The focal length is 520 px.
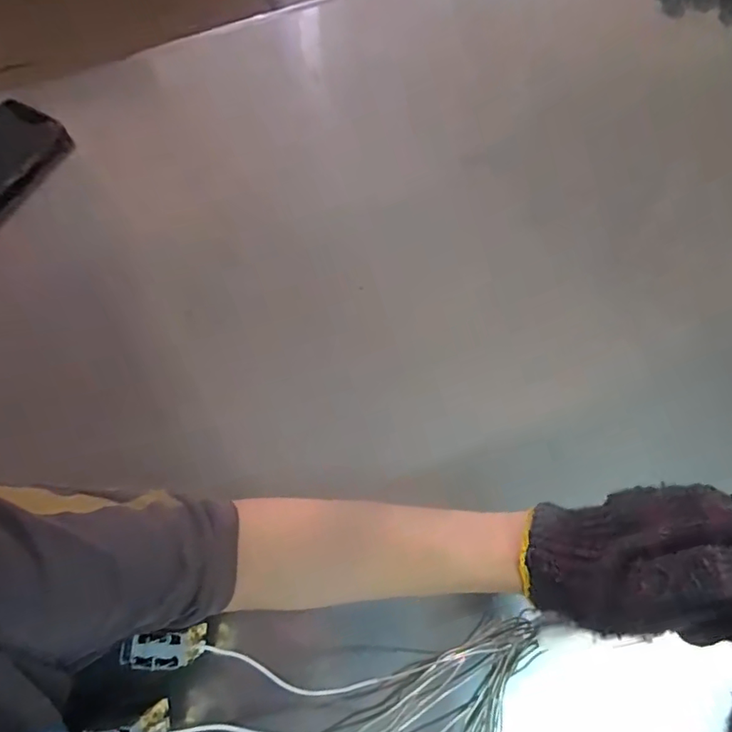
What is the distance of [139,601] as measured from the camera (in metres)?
0.285

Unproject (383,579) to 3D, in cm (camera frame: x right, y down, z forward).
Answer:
(1.3, 14.3, 32.2)

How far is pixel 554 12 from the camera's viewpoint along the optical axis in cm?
72.2

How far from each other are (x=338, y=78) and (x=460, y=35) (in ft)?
0.505

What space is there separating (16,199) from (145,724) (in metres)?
0.511

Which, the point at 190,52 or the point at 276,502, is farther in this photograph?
the point at 190,52

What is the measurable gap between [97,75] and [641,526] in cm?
71.2

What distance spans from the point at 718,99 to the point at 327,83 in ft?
1.894

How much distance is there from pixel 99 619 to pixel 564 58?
0.809m

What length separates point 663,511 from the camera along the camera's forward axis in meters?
0.233

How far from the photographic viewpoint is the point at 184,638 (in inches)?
13.21

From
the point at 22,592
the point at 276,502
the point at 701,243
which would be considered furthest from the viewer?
the point at 701,243

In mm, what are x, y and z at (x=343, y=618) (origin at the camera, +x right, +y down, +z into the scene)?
(-15, 210, 402)

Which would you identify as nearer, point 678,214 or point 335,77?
point 678,214

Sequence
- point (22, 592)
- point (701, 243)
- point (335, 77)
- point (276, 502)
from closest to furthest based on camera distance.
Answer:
point (22, 592) → point (276, 502) → point (701, 243) → point (335, 77)

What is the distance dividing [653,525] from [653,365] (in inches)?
19.03

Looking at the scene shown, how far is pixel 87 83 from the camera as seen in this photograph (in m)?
0.654

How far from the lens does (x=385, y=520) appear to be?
12.75 inches

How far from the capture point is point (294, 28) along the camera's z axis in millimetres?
699

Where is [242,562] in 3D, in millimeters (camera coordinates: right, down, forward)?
(-80, 136, 344)

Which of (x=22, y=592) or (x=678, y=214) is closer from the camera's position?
(x=22, y=592)

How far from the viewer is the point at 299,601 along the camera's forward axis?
0.341 m

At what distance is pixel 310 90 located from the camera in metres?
0.664
